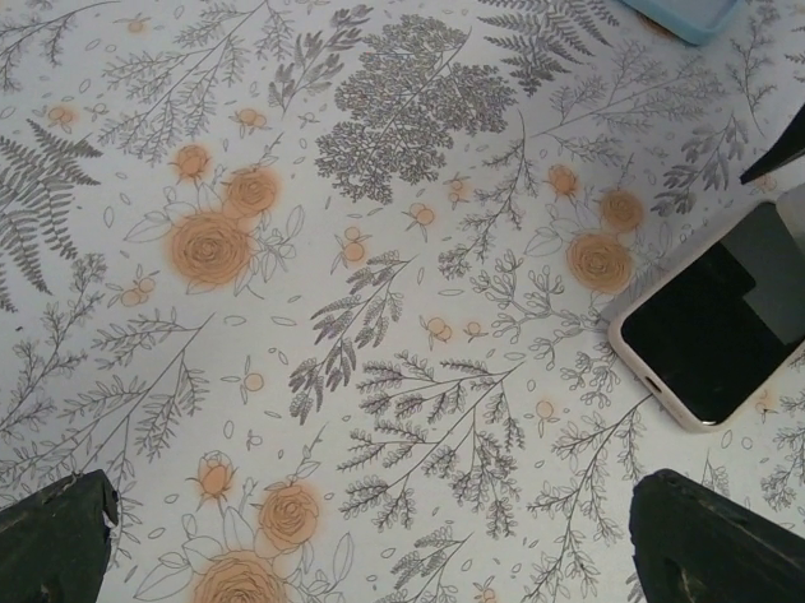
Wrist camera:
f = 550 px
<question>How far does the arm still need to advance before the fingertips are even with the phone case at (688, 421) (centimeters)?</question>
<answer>Looks like 16.3 centimeters.</answer>
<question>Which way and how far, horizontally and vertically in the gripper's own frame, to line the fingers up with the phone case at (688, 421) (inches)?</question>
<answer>Move 6.6 inches right and 4.1 inches down.</answer>
